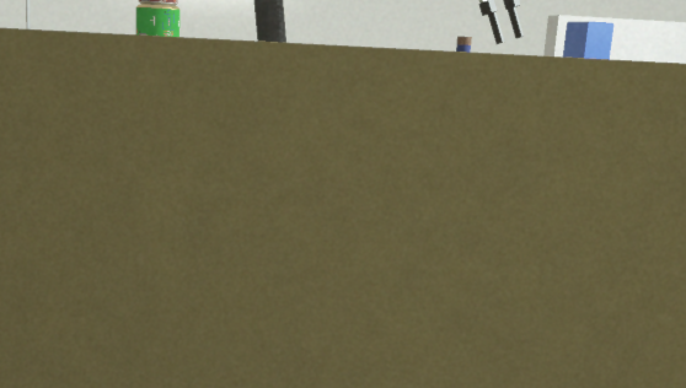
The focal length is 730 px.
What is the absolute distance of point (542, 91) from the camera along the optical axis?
33.99 inches

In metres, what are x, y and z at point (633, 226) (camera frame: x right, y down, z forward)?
(0.356, 0.040, 0.921)

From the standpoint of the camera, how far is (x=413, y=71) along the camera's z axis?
834mm

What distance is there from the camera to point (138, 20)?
1218mm

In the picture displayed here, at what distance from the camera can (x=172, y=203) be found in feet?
2.703

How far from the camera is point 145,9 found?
120.4 centimetres

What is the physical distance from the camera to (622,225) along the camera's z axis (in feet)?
3.014

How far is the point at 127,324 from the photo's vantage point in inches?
33.38

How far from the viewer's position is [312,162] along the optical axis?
839mm

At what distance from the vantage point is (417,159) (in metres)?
0.858

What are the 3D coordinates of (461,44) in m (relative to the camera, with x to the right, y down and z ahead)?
(0.244, -0.309, 1.525)
